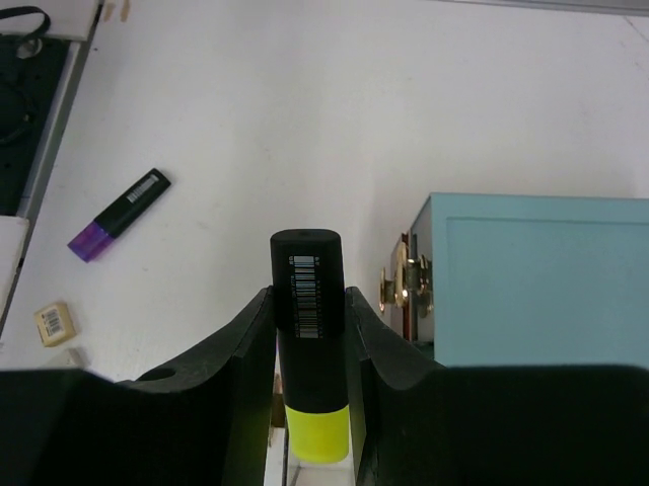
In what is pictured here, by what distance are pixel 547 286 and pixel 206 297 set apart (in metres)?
0.268

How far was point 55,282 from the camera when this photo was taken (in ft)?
1.188

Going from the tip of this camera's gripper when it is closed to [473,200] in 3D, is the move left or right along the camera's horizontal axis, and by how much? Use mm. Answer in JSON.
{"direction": "right", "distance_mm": 85}

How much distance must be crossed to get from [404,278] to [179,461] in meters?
0.197

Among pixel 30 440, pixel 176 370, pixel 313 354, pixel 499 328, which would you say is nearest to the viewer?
pixel 30 440

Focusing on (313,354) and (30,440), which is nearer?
(30,440)

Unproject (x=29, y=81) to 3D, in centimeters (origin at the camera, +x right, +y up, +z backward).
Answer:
(-30.5, 16.9, -40.8)

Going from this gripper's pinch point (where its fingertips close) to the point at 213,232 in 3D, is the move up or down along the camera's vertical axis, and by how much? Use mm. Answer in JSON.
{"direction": "up", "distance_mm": 32}

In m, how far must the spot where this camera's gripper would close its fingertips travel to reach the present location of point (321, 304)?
0.012

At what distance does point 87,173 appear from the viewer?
0.389 meters

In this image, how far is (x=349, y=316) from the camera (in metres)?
0.115

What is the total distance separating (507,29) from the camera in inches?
16.60

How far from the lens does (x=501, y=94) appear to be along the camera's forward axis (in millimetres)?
402

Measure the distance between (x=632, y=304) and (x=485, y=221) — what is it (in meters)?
0.084

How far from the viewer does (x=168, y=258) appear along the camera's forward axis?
366mm

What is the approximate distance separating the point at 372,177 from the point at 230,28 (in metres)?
0.231

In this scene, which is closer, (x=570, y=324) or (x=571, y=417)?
(x=571, y=417)

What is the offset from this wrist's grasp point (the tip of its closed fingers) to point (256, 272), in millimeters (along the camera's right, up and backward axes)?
(-58, -5, -212)

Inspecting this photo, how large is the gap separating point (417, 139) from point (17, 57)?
0.423m

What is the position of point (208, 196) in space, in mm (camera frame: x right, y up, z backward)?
(-112, 47, -380)

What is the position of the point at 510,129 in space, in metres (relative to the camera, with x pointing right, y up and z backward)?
(0.181, 0.115, -0.391)

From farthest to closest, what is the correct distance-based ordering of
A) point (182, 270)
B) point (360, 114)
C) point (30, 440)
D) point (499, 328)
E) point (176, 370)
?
point (360, 114), point (182, 270), point (499, 328), point (176, 370), point (30, 440)

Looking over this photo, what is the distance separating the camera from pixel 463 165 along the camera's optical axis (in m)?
0.383

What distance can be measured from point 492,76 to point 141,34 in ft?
1.234

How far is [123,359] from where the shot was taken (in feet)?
1.127

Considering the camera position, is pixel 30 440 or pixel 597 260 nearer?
pixel 30 440

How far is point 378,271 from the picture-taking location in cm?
35.8
